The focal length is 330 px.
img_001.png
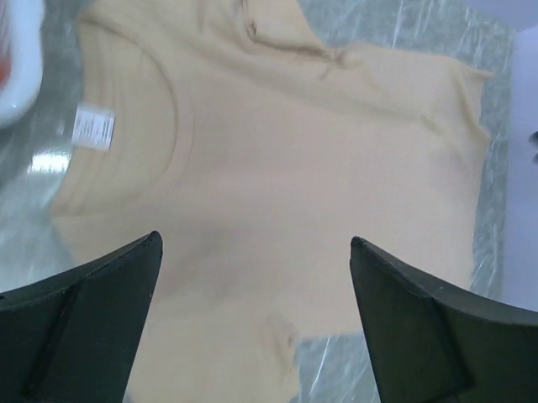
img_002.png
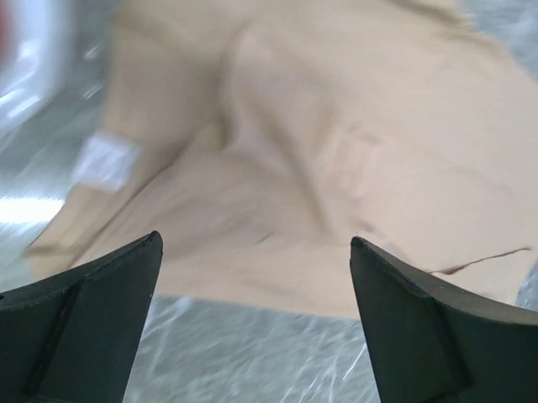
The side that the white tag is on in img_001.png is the left.
